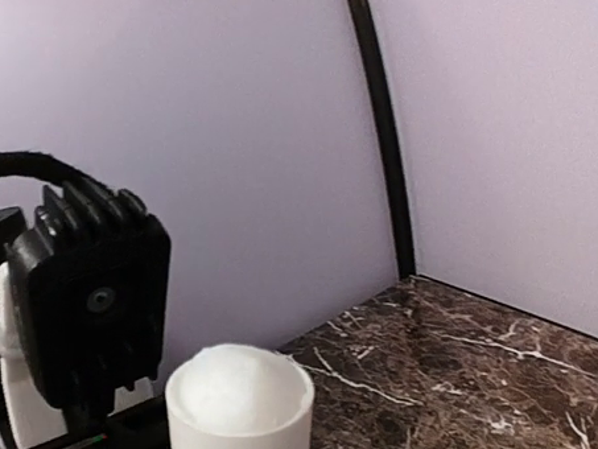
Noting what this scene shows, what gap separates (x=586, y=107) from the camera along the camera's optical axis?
0.542 metres

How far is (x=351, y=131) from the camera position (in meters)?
0.868

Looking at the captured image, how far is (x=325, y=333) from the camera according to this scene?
0.792 metres

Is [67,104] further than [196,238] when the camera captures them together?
No

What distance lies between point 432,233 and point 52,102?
733mm

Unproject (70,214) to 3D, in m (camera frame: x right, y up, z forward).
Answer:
(-0.046, 0.003, 0.084)

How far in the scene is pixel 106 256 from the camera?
8.9 centimetres

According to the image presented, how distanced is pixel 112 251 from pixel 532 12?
2.241 ft

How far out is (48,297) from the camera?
0.083 metres

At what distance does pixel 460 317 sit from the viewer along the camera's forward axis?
29.46 inches

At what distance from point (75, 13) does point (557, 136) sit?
72.7 centimetres

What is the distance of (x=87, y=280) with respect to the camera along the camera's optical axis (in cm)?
8.8

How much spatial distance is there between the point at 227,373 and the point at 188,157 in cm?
66.3

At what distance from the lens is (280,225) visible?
31.59 inches

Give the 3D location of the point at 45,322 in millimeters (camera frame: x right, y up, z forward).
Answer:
(-54, -21, 85)

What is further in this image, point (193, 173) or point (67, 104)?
point (193, 173)

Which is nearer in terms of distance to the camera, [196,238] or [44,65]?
[44,65]

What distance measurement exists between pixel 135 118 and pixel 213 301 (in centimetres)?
32.8

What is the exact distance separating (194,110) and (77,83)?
189 millimetres

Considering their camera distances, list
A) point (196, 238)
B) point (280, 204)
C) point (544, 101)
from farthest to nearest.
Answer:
point (280, 204)
point (196, 238)
point (544, 101)

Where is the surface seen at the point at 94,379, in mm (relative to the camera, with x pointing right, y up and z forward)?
(-51, -39, 100)

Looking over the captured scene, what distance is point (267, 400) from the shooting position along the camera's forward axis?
0.192ft

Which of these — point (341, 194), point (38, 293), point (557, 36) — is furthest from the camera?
point (341, 194)
